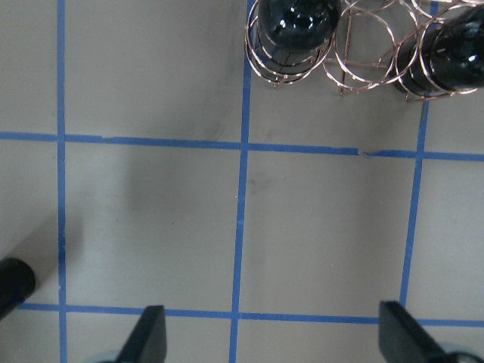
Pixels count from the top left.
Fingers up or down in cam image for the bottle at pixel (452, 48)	Up
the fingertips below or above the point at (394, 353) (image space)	Above
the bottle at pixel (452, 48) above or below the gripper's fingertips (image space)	Above
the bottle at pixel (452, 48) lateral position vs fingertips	18 centimetres to the right
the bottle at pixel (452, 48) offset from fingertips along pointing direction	17 centimetres
